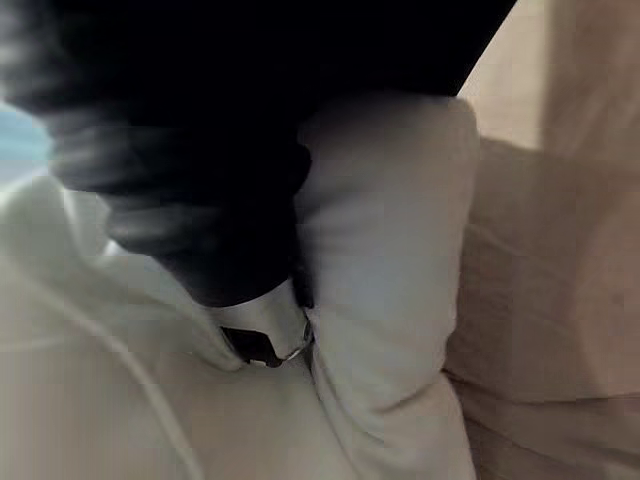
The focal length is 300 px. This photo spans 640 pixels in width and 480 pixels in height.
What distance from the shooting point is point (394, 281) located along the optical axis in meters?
0.096

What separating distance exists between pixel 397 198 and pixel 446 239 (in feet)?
0.097

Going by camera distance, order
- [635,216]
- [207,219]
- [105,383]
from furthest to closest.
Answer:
[105,383] > [635,216] > [207,219]

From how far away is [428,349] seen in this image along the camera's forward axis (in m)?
0.106

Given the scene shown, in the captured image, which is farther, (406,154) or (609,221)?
(609,221)

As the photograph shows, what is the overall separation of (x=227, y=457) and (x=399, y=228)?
0.121 m

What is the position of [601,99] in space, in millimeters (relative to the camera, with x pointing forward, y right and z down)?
(141, 139, -73)

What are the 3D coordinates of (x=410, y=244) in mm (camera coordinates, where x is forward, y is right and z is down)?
(95, 31, -2)

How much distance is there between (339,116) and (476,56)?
0.129ft

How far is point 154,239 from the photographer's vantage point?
78 mm

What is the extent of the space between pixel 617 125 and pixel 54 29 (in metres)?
0.202

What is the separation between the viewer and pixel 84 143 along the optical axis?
0.064 metres

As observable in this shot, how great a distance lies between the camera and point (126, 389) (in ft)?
0.510

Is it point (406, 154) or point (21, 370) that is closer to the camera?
point (406, 154)

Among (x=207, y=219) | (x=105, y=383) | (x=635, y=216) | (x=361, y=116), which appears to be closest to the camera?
(x=207, y=219)

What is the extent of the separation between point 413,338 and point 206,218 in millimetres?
76

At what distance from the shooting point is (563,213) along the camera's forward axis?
5.64 inches

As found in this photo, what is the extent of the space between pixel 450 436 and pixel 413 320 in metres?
0.058

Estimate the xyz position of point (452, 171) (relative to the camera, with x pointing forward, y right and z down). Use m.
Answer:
(0.097, 0.045, -0.025)

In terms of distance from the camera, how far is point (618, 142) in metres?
0.134

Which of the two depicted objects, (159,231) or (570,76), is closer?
(159,231)

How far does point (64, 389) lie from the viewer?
17.9 cm

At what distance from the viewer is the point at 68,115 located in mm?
60
